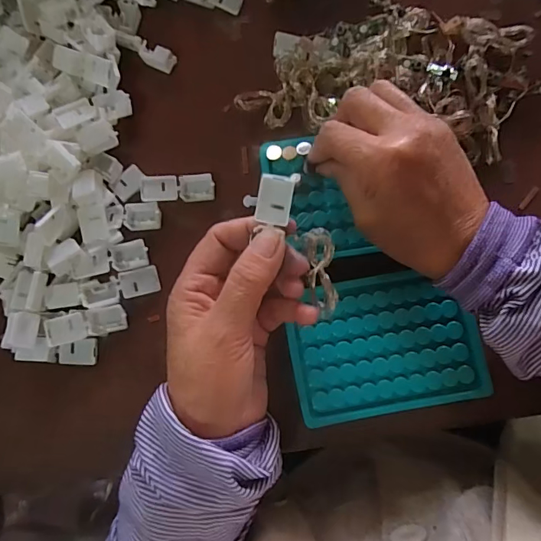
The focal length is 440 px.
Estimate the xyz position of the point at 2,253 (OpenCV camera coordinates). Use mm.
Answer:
(-191, -12, 312)

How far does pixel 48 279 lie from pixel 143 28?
22.4cm

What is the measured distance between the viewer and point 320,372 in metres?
0.32

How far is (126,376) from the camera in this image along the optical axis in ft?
1.08

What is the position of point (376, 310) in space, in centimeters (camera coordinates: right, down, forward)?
(7.7, 3.0, 32.0)

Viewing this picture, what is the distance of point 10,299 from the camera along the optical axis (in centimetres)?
31.3

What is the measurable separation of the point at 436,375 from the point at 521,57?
0.26m

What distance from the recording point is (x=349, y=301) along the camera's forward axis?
324 millimetres

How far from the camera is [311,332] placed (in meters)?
0.32

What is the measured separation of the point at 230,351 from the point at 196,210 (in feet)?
0.48

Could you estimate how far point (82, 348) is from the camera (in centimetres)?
31.9

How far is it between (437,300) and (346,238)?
0.08 metres

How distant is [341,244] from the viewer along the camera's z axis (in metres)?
0.32

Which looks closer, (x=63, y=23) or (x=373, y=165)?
(x=373, y=165)

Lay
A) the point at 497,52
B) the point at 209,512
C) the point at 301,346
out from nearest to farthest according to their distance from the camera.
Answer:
the point at 209,512
the point at 301,346
the point at 497,52

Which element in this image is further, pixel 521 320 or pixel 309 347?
pixel 309 347

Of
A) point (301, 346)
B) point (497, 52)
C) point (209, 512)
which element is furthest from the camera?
point (497, 52)

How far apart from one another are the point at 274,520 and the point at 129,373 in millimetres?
146

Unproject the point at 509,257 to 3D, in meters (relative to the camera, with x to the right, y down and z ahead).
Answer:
(0.134, -0.007, 0.245)

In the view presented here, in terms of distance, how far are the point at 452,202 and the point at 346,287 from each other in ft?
0.34

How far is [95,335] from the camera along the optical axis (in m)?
0.32

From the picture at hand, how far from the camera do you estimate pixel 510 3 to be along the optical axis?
1.204 feet
